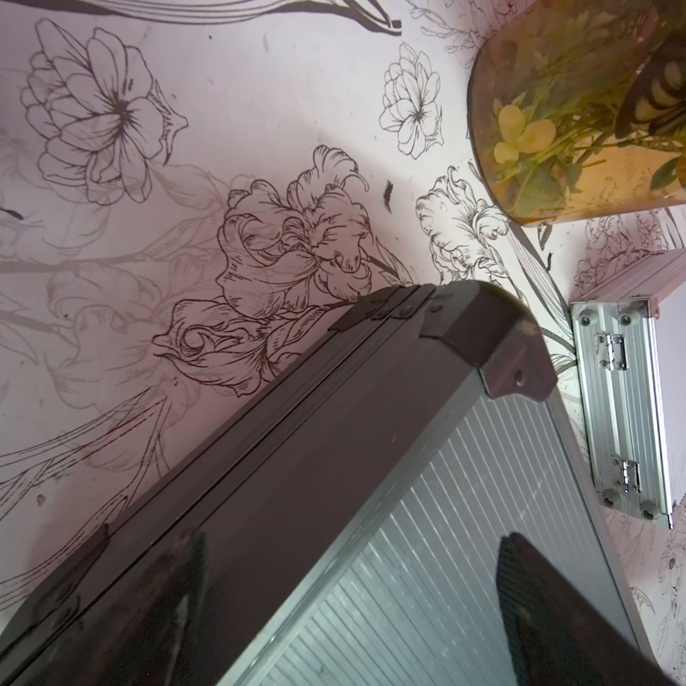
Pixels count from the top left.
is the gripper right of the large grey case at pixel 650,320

no

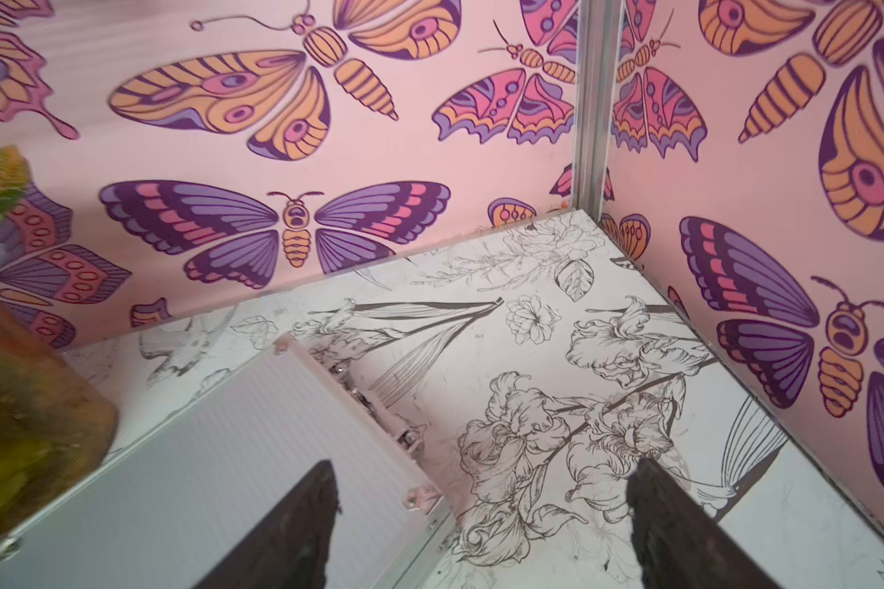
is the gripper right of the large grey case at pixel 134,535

yes

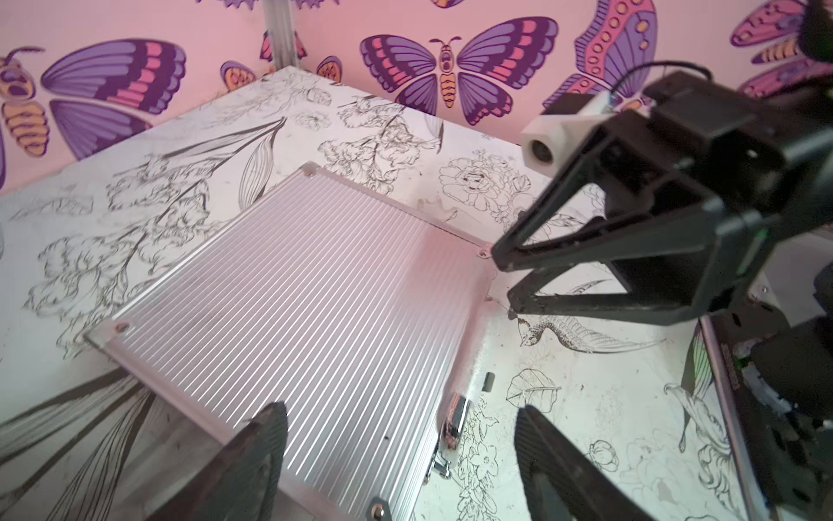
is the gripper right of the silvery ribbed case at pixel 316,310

yes

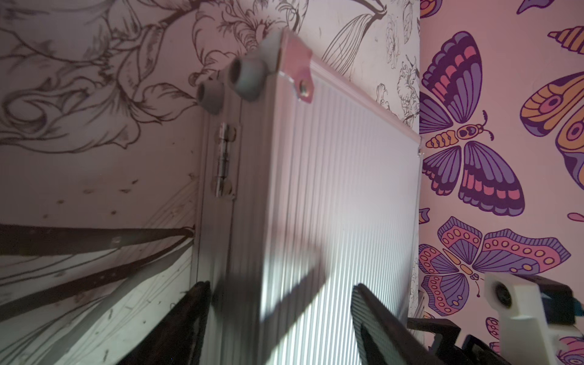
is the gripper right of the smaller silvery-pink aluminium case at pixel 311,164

no

